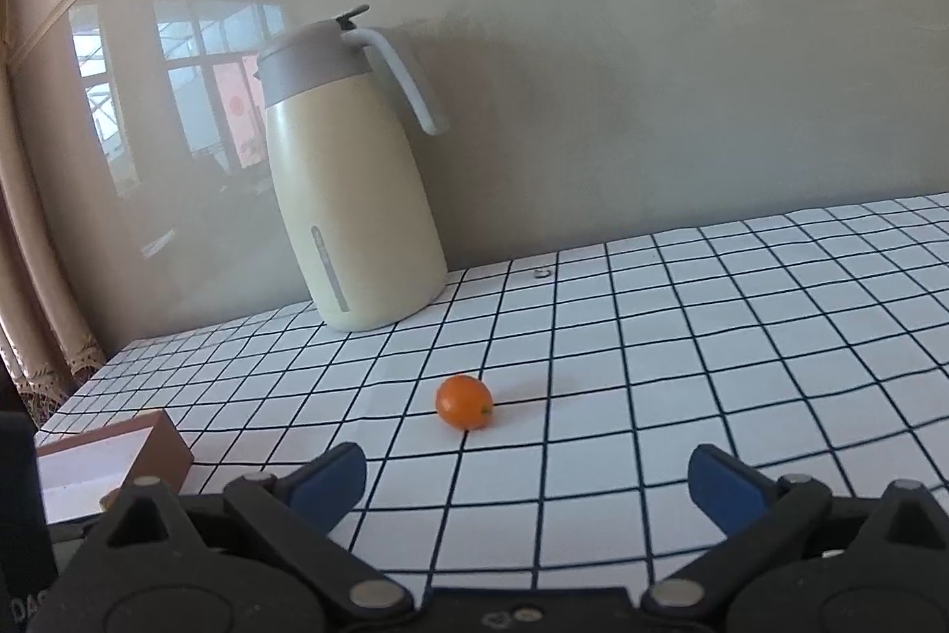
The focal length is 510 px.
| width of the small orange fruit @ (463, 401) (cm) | 3.3 |
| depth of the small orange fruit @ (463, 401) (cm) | 27.8 |
